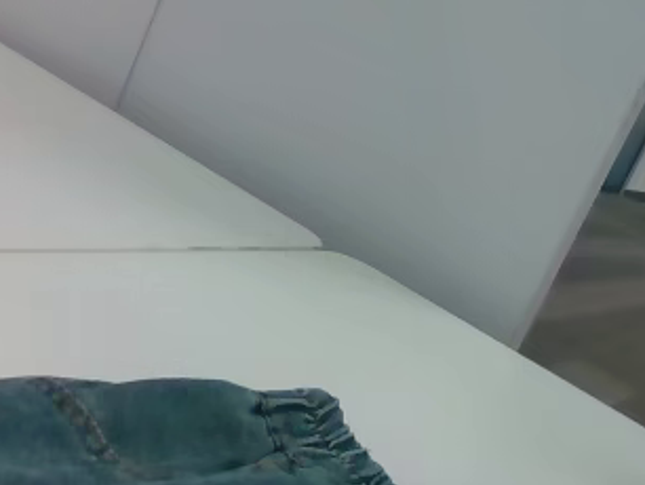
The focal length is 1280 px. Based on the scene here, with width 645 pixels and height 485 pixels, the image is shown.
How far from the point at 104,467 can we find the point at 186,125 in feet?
1.998

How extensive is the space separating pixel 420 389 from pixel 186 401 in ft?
0.762

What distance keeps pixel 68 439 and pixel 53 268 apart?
20.3 cm

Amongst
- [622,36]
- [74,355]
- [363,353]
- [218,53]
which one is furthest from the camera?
[218,53]

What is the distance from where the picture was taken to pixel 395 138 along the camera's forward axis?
91.6cm

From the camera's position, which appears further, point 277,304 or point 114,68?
point 114,68

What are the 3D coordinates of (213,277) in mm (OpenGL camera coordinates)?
(-60, -19, -709)

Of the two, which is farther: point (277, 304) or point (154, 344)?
point (277, 304)

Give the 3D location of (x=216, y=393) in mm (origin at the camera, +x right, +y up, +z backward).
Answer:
(-39, -56, -477)

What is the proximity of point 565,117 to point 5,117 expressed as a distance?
369 mm

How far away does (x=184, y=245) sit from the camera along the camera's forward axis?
0.740 meters

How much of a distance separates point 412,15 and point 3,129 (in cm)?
29.3

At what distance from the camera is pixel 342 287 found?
2.633 ft

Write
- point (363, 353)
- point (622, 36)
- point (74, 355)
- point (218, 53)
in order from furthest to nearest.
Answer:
point (218, 53) → point (622, 36) → point (363, 353) → point (74, 355)

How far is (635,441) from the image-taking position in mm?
751

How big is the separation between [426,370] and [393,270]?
214 mm

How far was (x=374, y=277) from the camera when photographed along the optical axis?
86.0cm

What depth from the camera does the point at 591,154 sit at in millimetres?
846

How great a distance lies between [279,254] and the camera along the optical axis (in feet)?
2.676

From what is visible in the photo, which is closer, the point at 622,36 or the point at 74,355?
the point at 74,355

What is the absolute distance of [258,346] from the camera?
0.633m

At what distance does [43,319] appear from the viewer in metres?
0.552

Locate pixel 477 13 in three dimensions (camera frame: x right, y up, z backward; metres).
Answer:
(0.107, 0.158, -0.886)
